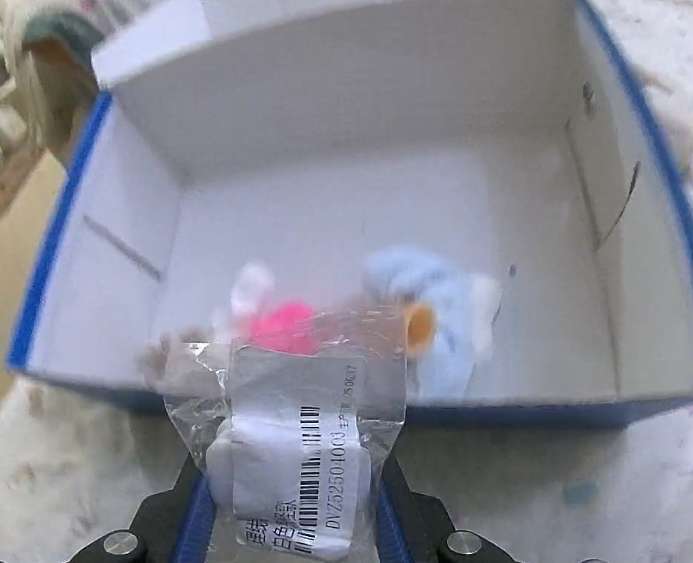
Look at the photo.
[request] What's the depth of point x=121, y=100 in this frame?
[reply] It's about 31.7 cm away.
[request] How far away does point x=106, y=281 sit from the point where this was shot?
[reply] Roughly 30.1 cm.
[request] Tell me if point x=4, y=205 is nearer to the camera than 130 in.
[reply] yes
